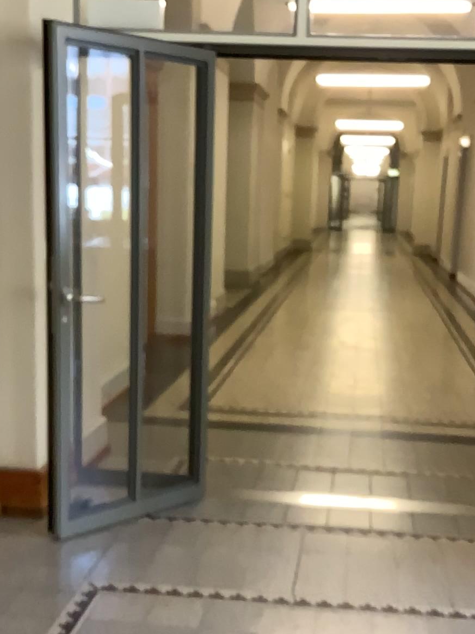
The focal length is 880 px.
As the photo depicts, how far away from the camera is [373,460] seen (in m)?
4.90

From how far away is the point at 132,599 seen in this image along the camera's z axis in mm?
3251

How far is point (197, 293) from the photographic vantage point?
432cm

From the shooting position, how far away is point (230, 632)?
9.85ft

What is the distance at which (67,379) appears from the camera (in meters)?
3.65

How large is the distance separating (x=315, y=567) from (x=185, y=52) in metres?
2.30

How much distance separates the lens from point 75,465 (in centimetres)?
400

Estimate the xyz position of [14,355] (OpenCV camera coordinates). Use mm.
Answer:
(-987, 169, 3971)

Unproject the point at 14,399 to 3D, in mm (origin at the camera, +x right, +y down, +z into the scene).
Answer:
(-995, 371, 3996)

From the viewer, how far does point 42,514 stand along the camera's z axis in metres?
3.91

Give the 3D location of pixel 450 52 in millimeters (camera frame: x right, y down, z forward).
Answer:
(963, -1191, 3971)

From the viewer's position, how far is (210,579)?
3.42m

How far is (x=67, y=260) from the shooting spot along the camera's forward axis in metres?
3.55
